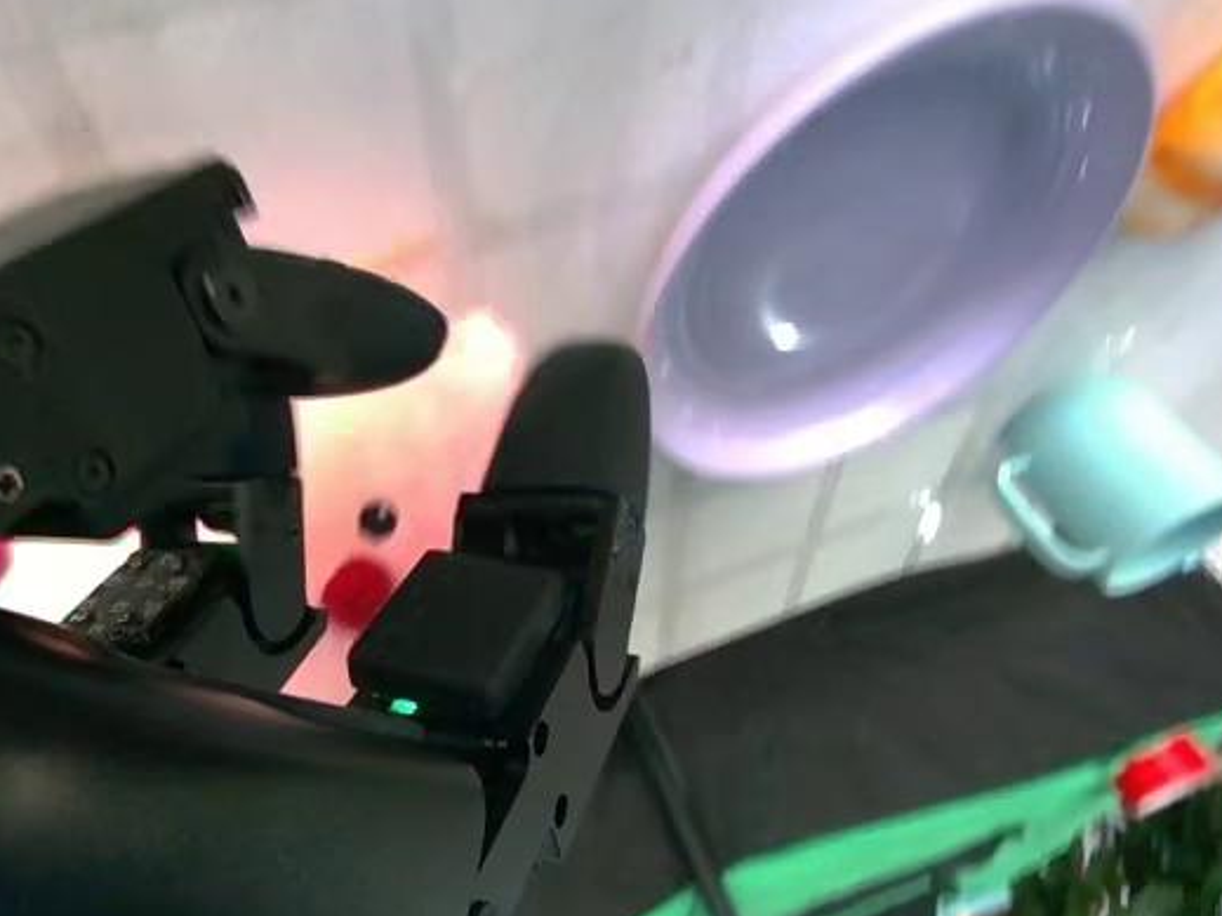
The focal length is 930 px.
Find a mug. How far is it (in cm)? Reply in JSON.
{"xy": [1117, 481], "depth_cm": 43.8}
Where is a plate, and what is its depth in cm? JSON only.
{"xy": [905, 217], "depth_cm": 34.6}
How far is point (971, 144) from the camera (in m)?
0.323
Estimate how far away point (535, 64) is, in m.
0.252
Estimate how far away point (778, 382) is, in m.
0.392
